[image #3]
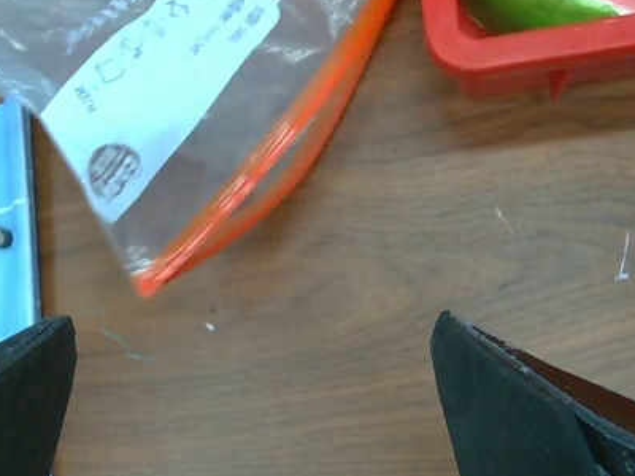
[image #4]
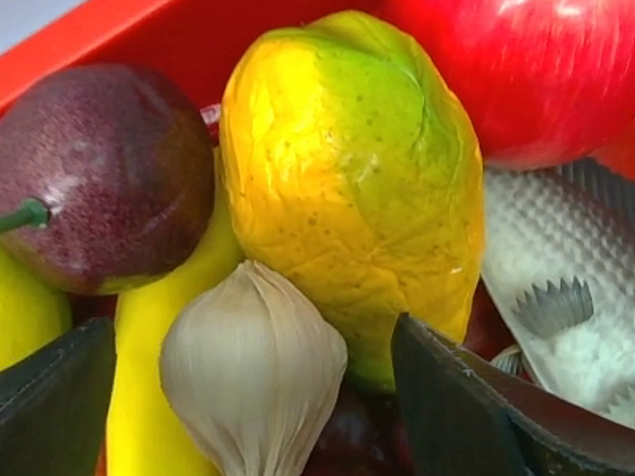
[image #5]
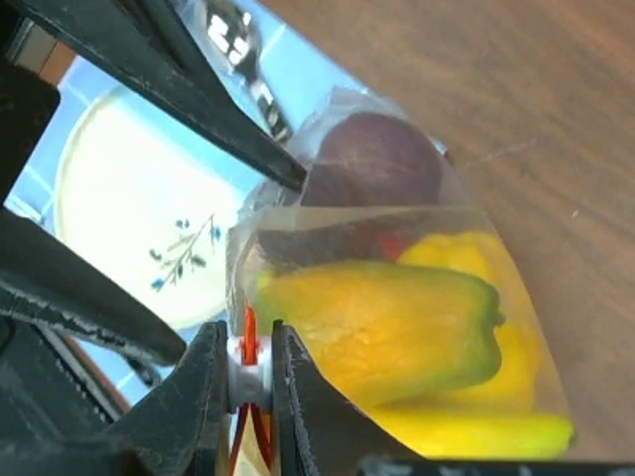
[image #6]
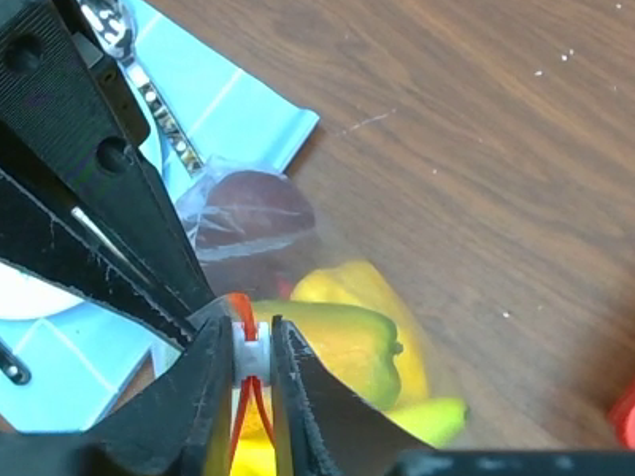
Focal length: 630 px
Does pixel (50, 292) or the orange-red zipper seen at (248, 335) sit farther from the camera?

pixel (50, 292)

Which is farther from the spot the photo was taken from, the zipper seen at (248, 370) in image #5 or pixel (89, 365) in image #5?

pixel (89, 365) in image #5

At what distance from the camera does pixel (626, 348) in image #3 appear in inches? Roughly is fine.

12

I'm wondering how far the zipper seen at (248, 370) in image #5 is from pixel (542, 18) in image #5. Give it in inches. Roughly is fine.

14

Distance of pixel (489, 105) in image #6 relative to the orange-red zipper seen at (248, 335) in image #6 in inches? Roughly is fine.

14

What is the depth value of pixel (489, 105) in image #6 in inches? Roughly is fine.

17

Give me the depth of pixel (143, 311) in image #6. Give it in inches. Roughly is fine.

6

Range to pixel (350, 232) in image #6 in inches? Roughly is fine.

17

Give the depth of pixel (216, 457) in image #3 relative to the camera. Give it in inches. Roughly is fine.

13

